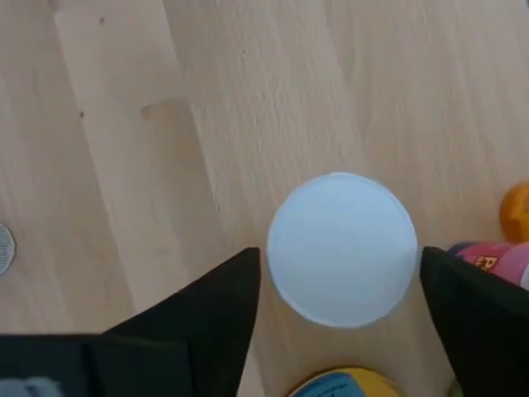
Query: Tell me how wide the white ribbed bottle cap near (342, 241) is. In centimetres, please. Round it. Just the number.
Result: 4
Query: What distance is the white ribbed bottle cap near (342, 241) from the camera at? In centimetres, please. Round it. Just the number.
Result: 10
